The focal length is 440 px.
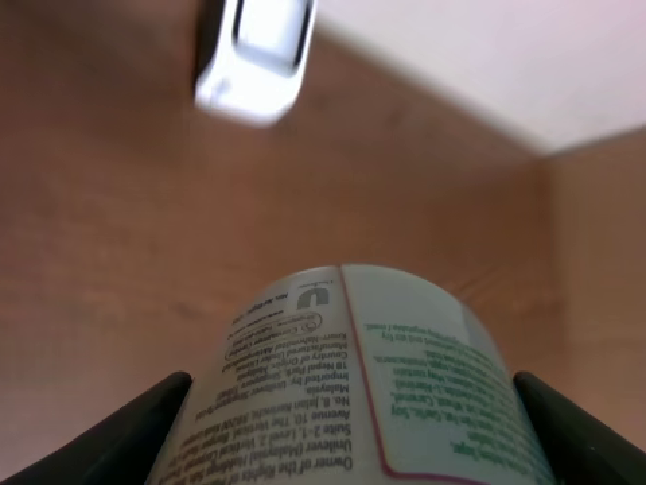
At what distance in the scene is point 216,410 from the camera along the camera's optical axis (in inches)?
2.65

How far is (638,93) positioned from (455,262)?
414 millimetres

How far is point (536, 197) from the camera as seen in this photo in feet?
3.061

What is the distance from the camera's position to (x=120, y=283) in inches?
14.16

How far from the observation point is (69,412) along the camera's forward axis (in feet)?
1.064

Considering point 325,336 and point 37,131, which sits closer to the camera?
point 325,336

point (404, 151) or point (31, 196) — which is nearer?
point (31, 196)

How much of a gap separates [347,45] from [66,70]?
33.5 cm

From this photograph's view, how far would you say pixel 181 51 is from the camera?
42.4 cm

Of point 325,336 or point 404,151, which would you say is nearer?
point 325,336

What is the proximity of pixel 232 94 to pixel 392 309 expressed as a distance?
358mm

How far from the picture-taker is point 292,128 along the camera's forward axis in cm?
50.2

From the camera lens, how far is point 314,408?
5.9 centimetres

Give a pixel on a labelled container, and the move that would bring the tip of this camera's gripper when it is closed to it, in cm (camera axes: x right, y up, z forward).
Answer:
(354, 352), offset (0.1, 1.7, -2.8)

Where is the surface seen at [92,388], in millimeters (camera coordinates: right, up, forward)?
(-174, -110, 336)

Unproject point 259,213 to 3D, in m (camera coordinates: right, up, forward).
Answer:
(-0.065, 0.030, 0.456)

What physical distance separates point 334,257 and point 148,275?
214mm

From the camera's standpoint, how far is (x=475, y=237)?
0.735 m
